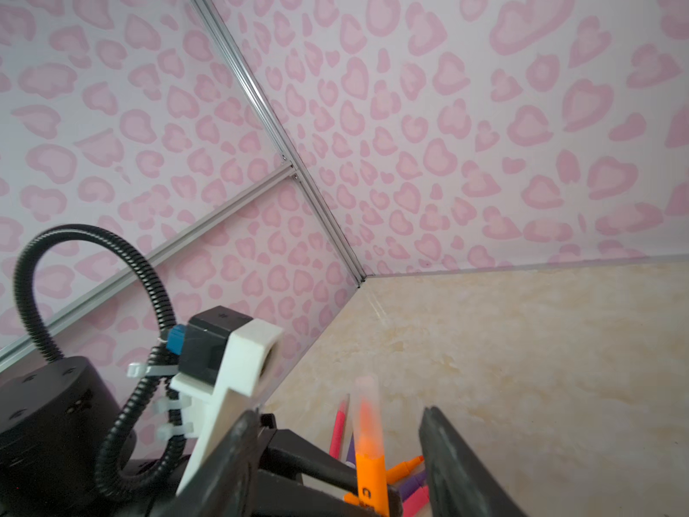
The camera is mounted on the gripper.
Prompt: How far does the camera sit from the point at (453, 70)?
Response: 49.4 cm

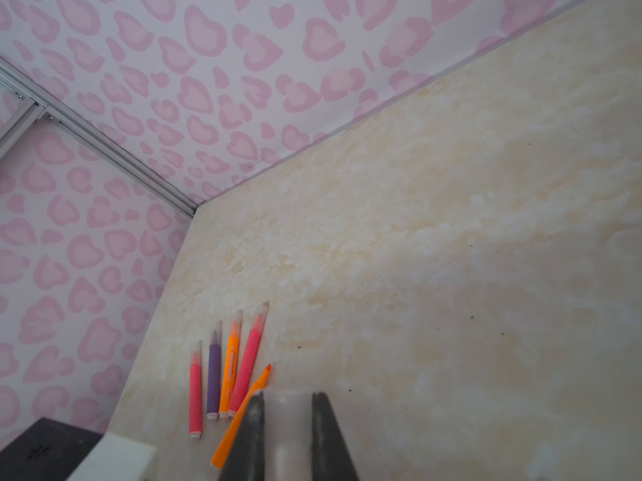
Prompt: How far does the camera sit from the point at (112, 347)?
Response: 64.0 cm

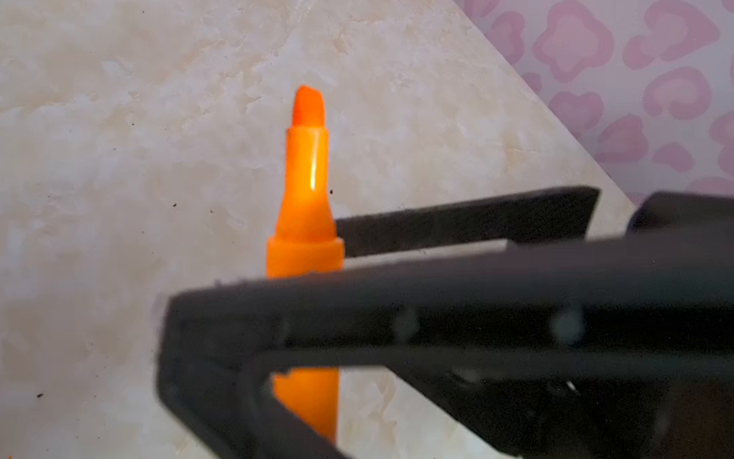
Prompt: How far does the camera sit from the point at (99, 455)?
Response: 20.1 cm

